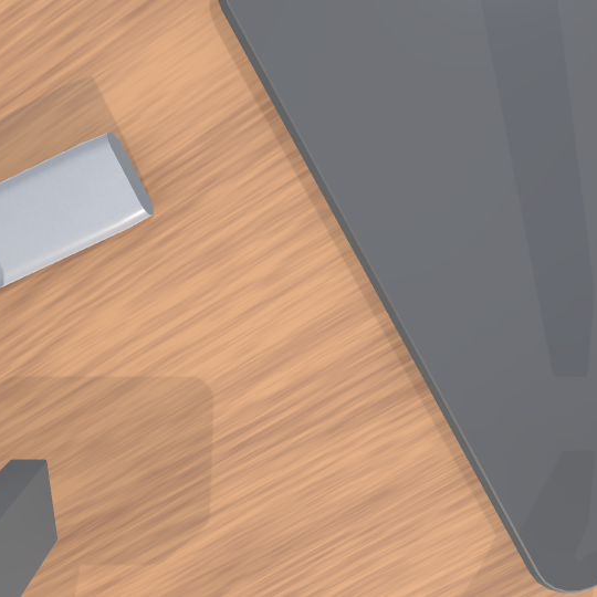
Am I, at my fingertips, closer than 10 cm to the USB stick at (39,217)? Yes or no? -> yes
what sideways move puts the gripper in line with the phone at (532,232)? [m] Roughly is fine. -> 0.04 m right
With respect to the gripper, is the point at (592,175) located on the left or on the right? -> right
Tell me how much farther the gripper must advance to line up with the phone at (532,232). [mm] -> 16 mm
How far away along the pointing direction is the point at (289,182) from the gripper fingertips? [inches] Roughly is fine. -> 1 in
